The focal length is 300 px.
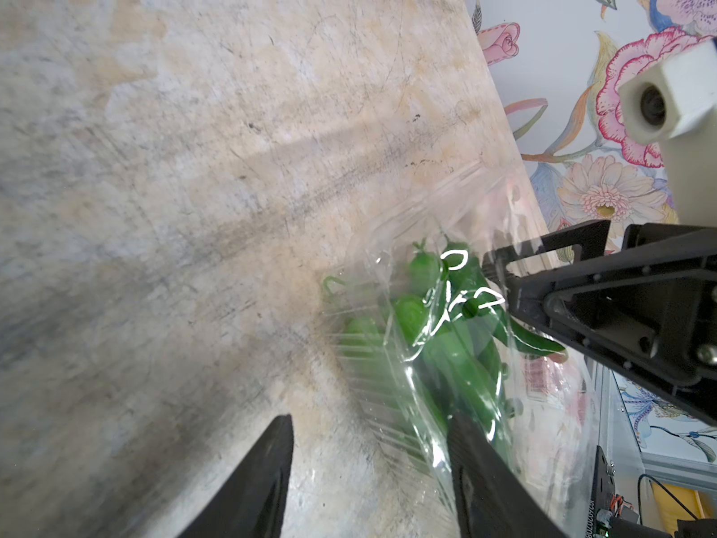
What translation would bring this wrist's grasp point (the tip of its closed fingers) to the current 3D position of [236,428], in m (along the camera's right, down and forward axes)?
(-0.051, 0.008, 0.022)

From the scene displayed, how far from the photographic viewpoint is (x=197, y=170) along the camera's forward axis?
12.5 cm

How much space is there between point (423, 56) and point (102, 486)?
329 millimetres

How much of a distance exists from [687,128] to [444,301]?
0.128 m

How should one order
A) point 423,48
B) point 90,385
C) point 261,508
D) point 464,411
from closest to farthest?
1. point 261,508
2. point 90,385
3. point 464,411
4. point 423,48

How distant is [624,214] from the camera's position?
43.1 centimetres

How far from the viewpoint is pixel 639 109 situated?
0.464ft

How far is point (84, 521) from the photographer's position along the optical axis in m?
0.089

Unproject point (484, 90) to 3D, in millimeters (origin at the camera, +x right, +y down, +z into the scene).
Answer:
(157, -207, 362)

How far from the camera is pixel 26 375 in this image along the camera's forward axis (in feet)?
0.285

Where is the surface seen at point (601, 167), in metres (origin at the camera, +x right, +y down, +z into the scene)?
(0.358, -0.139, 0.423)

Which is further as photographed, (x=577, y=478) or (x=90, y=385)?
(x=577, y=478)

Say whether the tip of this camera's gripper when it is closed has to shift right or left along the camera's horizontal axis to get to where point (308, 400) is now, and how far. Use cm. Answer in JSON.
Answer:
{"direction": "left", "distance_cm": 2.7}

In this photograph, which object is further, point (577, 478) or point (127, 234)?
point (577, 478)

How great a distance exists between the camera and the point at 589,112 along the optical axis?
1.324 ft

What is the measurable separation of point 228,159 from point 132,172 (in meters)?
0.035

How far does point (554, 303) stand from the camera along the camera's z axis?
0.409ft

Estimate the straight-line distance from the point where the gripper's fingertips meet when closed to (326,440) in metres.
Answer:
0.055

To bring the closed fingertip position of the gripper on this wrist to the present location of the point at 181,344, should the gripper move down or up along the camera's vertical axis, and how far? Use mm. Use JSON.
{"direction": "up", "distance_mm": 23}

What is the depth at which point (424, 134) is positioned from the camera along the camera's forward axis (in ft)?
0.811

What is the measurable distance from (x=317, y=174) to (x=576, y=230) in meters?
0.162

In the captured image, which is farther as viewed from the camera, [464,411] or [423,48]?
[423,48]

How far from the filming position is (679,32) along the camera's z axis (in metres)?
0.326

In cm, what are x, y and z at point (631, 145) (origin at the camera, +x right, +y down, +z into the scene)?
(37.5, -15.9, 39.2)

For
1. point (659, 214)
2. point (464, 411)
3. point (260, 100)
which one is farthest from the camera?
point (659, 214)

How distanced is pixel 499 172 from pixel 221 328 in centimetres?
33.4

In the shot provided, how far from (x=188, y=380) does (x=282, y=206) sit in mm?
79
